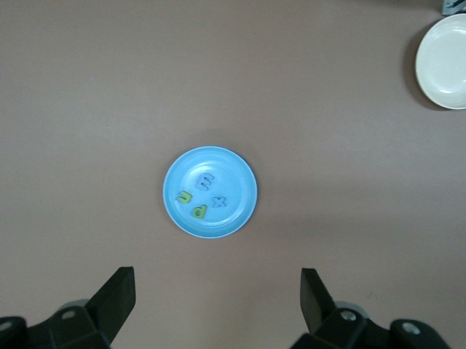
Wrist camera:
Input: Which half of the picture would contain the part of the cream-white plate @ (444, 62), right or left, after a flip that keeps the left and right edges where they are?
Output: right
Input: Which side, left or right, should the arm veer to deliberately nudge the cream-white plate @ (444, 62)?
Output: right
